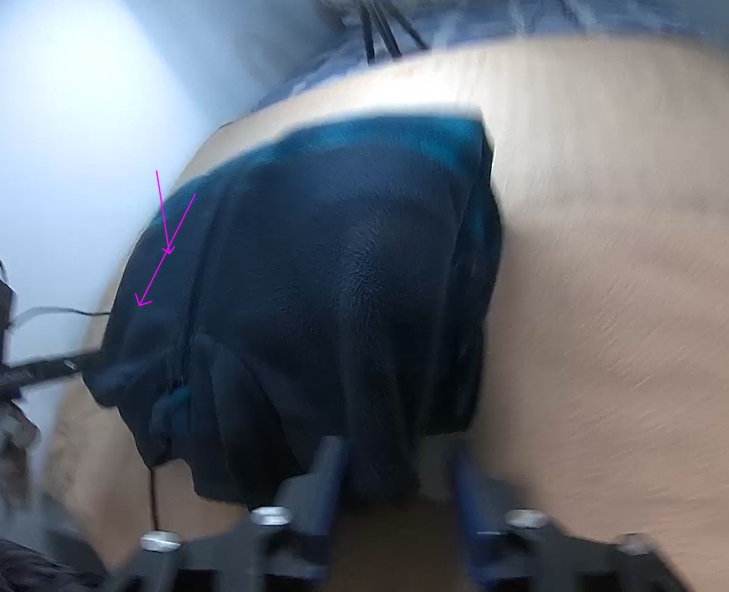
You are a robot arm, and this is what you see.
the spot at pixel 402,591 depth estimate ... 138 millimetres
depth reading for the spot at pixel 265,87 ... 793 millimetres
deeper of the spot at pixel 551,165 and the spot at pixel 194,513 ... The spot at pixel 551,165
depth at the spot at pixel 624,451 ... 131 millimetres
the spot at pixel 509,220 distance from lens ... 248 millimetres
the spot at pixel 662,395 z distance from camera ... 137 millimetres
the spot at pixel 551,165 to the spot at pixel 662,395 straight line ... 199 millimetres
